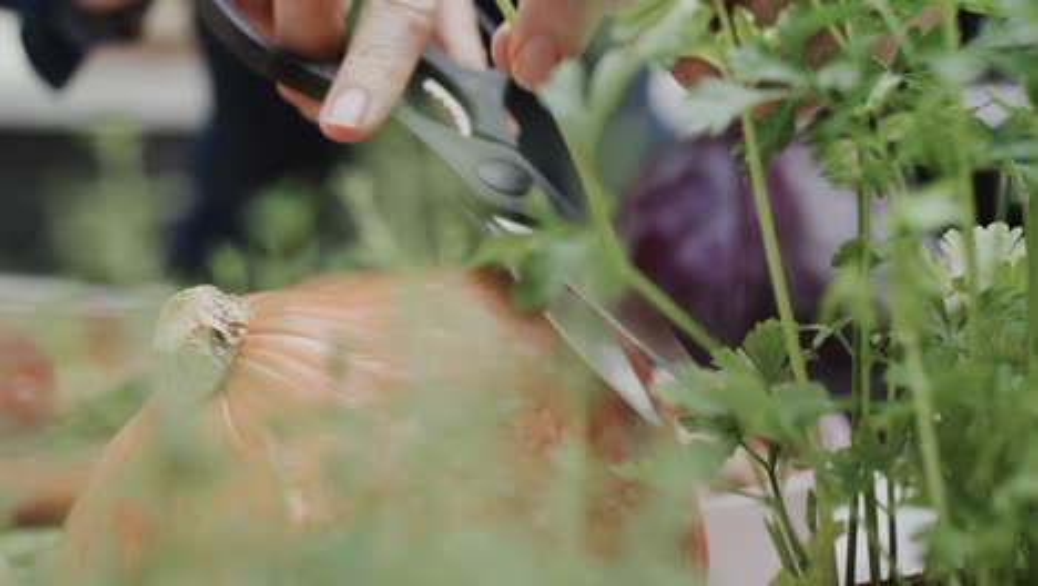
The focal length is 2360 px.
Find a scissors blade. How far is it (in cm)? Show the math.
Pixel: (599, 349)
Edge pixels: (557, 296), (659, 425)
Size in the image = sqrt((659 - 557)^2 + (425 - 296)^2) = 164 px
Physical size ≈ 3.6 cm
Depth = focal length * physical size / size in the image = 2360 * 3.6 / 164 = 51.8 cm
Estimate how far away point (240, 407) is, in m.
0.538
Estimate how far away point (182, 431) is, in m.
0.312
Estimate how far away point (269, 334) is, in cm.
55.8
